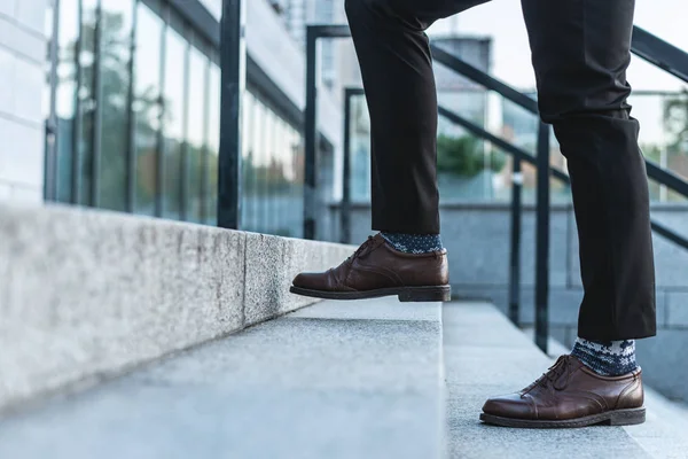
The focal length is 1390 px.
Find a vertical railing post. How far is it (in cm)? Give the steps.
Location: (542, 240)
Edges: (542, 123), (542, 350)
Apparent size = 350 - 123 = 227 px
True size: about 72.5 cm
Depth = focal length * true size / apparent size = 1390 * 72.5 / 227 = 443.9 cm
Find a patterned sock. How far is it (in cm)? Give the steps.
Location: (607, 356)
Edges: (571, 351), (634, 360)
Apparent size = sqrt((634 - 571)^2 + (360 - 351)^2) = 64 px
True size: about 12.3 cm
Depth = focal length * true size / apparent size = 1390 * 12.3 / 64 = 267.1 cm
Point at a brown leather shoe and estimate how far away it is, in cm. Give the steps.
Location: (570, 399)
Edges: (483, 407), (643, 393)
Apparent size = sqrt((643 - 483)^2 + (407 - 393)^2) = 161 px
True size: about 30.9 cm
Depth = focal length * true size / apparent size = 1390 * 30.9 / 161 = 266.8 cm
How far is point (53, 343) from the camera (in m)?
1.993
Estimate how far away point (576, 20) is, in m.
2.544
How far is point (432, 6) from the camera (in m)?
2.787
